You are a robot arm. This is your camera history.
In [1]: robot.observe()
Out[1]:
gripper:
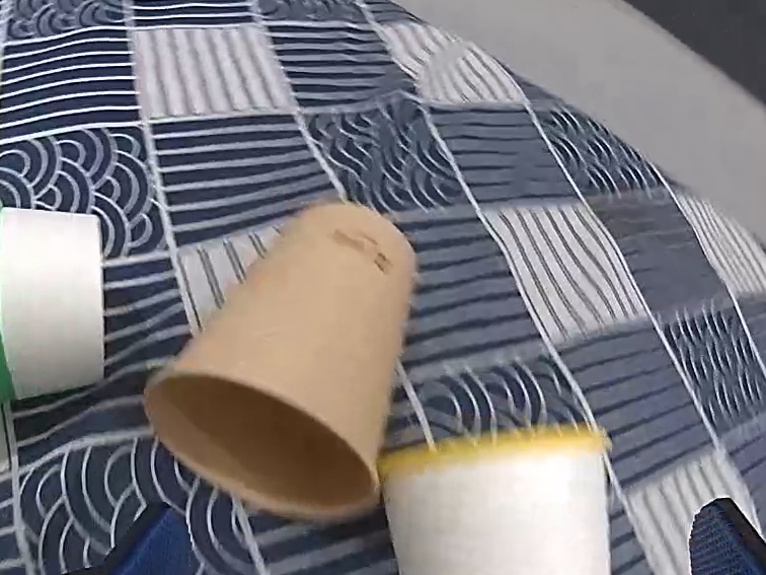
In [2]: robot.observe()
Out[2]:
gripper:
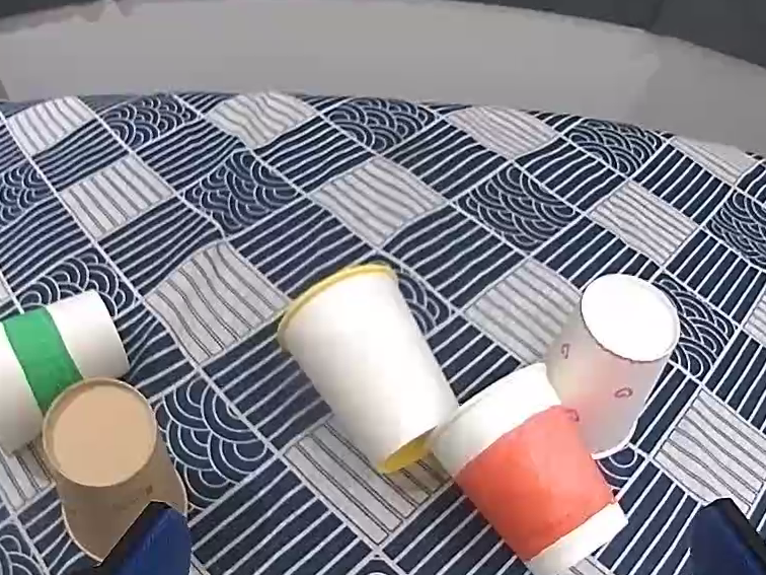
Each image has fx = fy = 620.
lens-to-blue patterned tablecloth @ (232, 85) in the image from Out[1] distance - 279 mm
